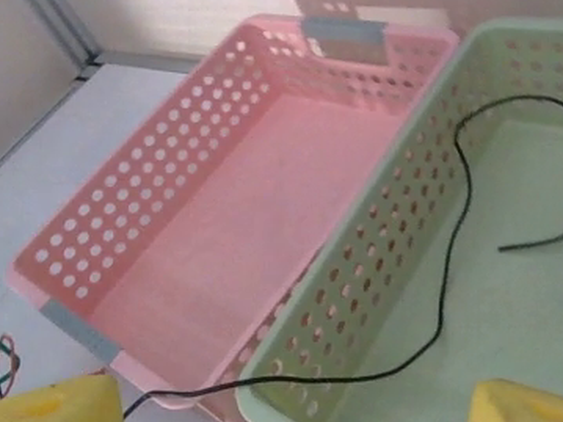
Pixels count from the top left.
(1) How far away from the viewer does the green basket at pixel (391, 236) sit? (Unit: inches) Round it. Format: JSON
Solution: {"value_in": 14}
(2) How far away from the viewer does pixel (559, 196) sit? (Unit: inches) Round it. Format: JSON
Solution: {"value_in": 15}
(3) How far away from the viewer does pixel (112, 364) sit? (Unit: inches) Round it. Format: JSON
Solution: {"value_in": 13}
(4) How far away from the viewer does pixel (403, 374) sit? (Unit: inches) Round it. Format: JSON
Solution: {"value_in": 14}
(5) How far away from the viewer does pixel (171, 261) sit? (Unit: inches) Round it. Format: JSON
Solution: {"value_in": 19}
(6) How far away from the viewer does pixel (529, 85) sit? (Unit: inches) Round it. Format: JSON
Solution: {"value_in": 16}
